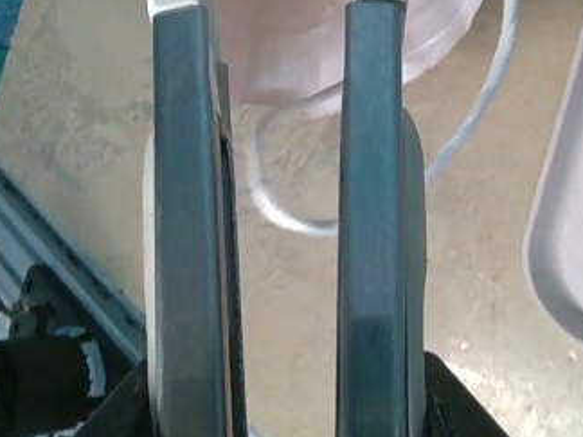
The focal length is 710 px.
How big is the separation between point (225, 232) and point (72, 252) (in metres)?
0.458

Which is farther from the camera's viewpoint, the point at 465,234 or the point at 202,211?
the point at 465,234

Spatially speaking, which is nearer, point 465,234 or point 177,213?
point 177,213

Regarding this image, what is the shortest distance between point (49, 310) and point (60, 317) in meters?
0.016

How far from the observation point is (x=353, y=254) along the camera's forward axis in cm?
8.1

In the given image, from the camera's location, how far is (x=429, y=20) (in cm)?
23.4

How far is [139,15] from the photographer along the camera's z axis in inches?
18.39

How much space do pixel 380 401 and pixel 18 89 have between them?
56.6cm

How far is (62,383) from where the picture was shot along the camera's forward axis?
440 millimetres

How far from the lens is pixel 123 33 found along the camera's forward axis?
48.0 centimetres

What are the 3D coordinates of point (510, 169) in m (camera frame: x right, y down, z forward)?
(0.090, -0.020, 0.290)

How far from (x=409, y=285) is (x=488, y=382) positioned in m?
0.232

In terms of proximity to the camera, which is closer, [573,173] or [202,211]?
[202,211]

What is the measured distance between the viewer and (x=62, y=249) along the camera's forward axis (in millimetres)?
523

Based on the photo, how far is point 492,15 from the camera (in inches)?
11.67

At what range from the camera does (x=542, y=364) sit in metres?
0.281

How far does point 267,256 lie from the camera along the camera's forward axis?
0.381 m

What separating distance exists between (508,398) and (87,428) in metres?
0.247

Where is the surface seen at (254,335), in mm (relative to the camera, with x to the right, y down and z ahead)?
(-20, 62, 386)

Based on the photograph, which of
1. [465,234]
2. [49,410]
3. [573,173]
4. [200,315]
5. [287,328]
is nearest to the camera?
[200,315]

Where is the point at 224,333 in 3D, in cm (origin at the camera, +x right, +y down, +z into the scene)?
(-0.7, 1.3, 8.0)

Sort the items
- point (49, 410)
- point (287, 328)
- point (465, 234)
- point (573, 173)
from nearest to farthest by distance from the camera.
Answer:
point (573, 173), point (465, 234), point (287, 328), point (49, 410)

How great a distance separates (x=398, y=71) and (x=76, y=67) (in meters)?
0.478
